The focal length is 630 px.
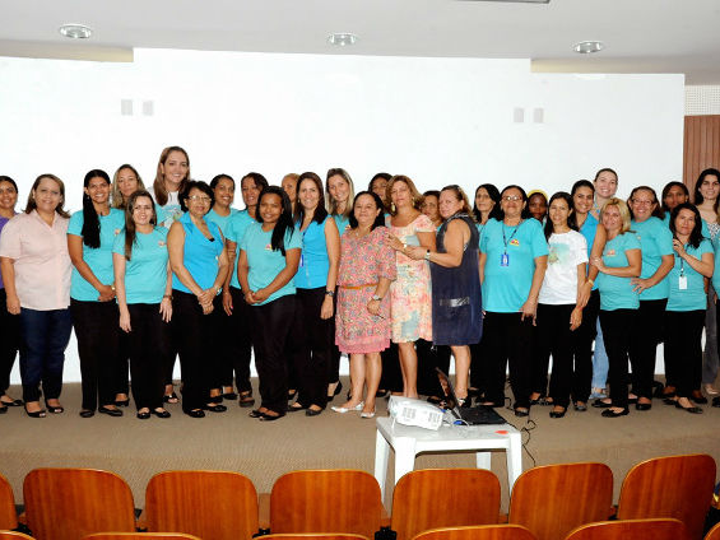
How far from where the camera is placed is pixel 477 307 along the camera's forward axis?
442cm

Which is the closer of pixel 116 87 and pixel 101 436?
pixel 101 436

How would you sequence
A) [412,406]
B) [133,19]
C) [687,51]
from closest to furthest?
1. [412,406]
2. [133,19]
3. [687,51]

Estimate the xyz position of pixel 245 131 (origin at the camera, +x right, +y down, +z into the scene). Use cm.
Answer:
(-108, -131, 598)

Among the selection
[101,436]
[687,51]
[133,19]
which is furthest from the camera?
[687,51]

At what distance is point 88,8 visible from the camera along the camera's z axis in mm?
4683

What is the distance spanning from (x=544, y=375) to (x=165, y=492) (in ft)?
10.8

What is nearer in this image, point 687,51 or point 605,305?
point 605,305

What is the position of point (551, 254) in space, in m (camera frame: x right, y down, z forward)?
(1.34, -0.11, 4.47)

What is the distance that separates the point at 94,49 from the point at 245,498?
5.07 m

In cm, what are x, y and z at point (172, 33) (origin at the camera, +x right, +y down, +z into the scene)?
(-158, -200, 534)

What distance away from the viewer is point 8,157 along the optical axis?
5.71 meters

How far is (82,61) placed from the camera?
5.75 metres

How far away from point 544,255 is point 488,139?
2.26 meters

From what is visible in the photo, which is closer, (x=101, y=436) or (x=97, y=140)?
(x=101, y=436)

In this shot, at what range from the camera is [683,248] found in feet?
15.3

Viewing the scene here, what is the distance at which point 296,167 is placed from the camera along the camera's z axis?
6084 millimetres

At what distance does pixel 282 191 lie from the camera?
4.17 metres

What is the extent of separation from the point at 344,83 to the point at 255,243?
2.55 metres

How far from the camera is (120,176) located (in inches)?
170

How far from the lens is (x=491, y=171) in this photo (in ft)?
20.7

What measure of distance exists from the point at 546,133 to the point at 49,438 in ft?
16.7

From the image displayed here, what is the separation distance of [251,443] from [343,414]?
808 mm
